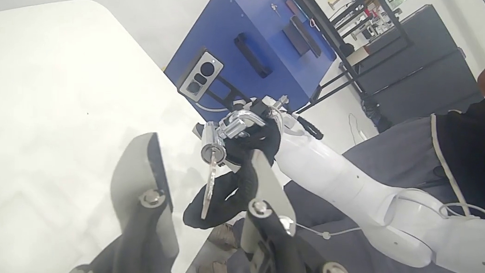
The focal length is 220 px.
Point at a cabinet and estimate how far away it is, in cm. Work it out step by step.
Position in the image: (246, 43)
Edge pixels: (195, 22), (309, 97)
Span in pixels = √((309 − 195)² + (97 − 22)²) = 136 px
Actual span ≈ 41.0 cm
Distance from the camera = focal length × actual span / span in pixels = 220 × 41.0 / 136 = 66.3 cm
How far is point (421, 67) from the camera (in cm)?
335.3
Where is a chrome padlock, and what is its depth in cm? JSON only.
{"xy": [211, 138], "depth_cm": 16.6}
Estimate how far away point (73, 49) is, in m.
0.45
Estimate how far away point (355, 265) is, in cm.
53.2
